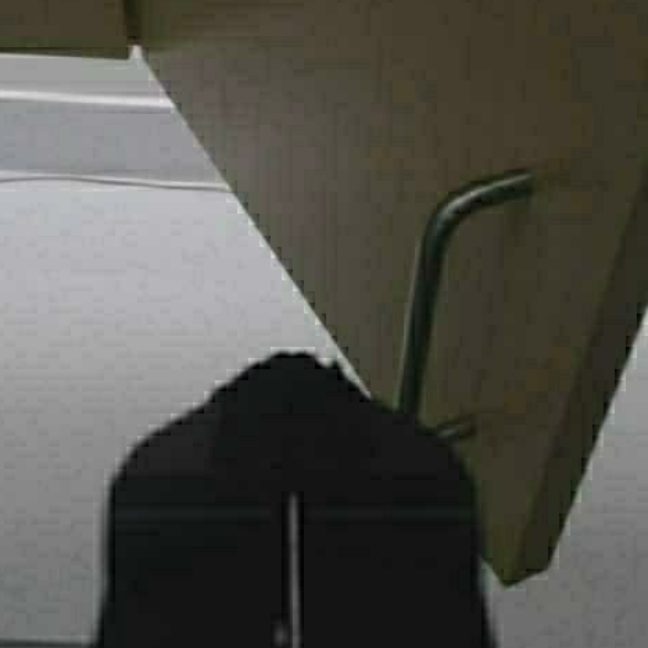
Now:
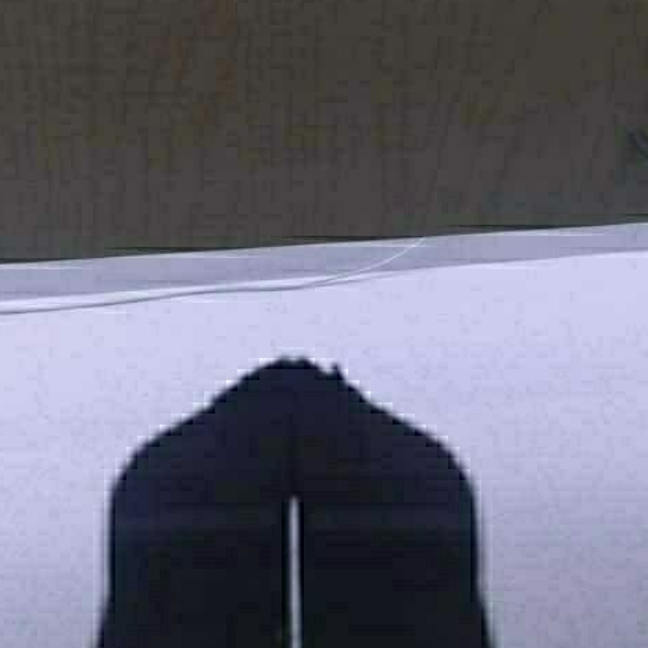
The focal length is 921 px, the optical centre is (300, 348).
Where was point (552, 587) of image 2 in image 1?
out of view
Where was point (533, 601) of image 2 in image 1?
[637, 453]
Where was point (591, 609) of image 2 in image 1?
out of view
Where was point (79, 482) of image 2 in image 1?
[287, 319]
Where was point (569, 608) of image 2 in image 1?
out of view
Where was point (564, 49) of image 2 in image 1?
out of view
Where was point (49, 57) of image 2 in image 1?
out of view
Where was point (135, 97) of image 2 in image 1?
out of view
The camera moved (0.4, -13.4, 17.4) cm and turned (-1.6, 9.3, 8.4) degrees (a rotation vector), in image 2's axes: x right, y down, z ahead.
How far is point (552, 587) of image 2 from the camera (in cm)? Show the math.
In image 1: out of view, so can't triangulate
Estimated depth ≈ 60.9 cm
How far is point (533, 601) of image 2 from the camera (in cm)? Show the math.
In image 1: (637, 453)
Lens distortion: small
Without the rotation = (637, 453) rotated by (1.6, -9.3, -8.4) degrees = (485, 386)
Disparity in y = 386 - 601 = -215 px
Pixels from centre = 386 - 348 = 38 px
Depth = (focal length × move down - pixels from centre × move ahead) / disparity = (921 × (-13.4) - 38 × 17.4) / (-215) = (-12341.4 - 661.2) / (-215) = -13002.6 / (-215) = 60.5 cm
